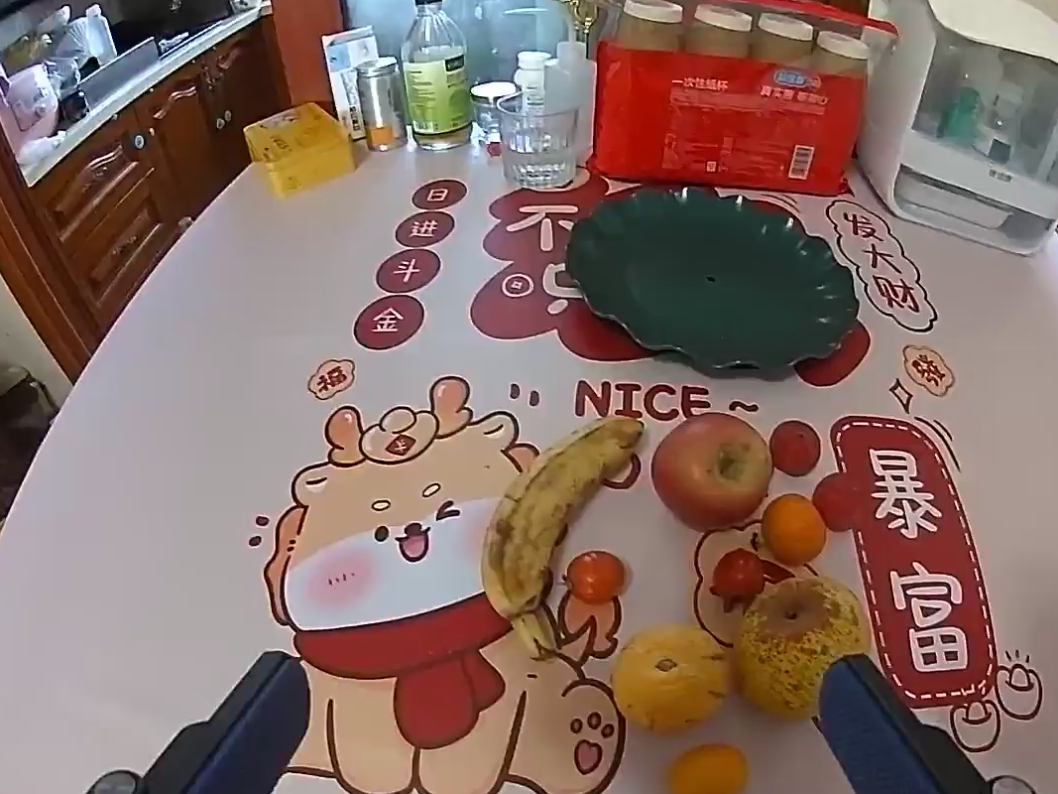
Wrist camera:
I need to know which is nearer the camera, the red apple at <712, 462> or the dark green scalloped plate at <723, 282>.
the red apple

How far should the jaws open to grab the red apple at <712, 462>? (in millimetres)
~61 millimetres

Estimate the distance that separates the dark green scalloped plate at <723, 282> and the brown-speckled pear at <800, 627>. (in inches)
~12.0 inches

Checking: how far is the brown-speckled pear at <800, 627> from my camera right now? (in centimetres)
~25.0 centimetres

